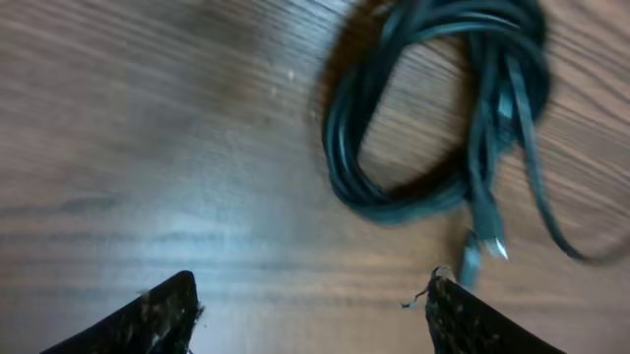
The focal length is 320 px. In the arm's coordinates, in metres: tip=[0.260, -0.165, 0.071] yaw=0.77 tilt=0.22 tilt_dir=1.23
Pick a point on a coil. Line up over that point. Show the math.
Coil: pixel (433, 108)
Going straight down, the gripper lands at: (286, 193)
Offset right in the image ≈ 0.074 m
Offset up in the image ≈ 0.042 m
Image right, in the arm's axes = (cos(yaw), sin(yaw)) = (cos(0.77), sin(0.77)) = (0.718, 0.696)
Image up, in the arm's axes = (-sin(yaw), cos(yaw)) = (-0.696, 0.718)
Move = offset right × image right + offset up × image up = 0.074 × (0.718, 0.696) + 0.042 × (-0.696, 0.718) = (0.024, 0.082) m
New position = tip + move = (0.260, -0.165) + (0.024, 0.082) = (0.284, -0.083) m
Distance to move = √(0.024² + 0.082²) = 0.085 m
Lined up before moving (within 0.02 m)? 0.085 ≥ 0.02, so no
